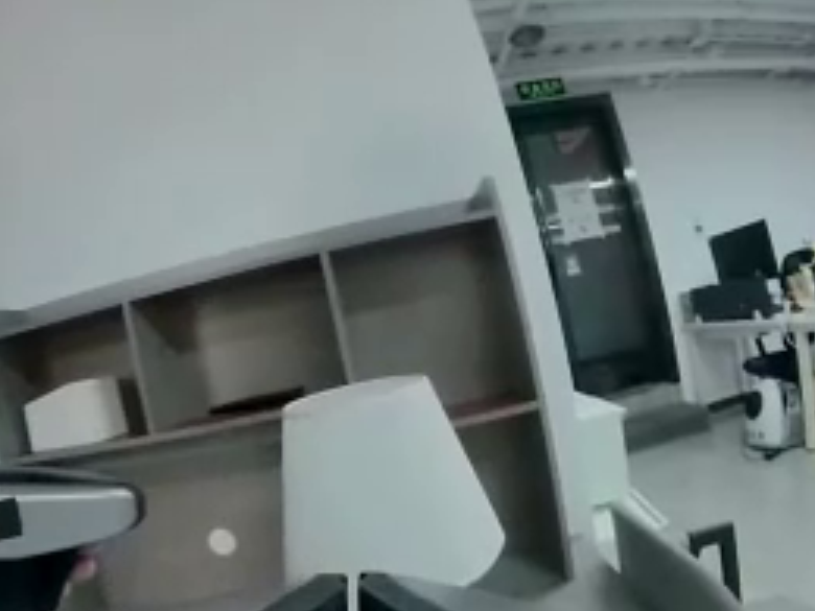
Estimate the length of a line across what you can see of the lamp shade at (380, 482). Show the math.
Real size: about 17.7 cm
Edges: (287, 485), (478, 479)
Size in the image = sqrt((478 - 287)^2 + (485 - 479)^2) = 191 px
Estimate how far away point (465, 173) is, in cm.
79.6
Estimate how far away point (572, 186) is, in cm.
342.7
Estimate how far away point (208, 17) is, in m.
0.808
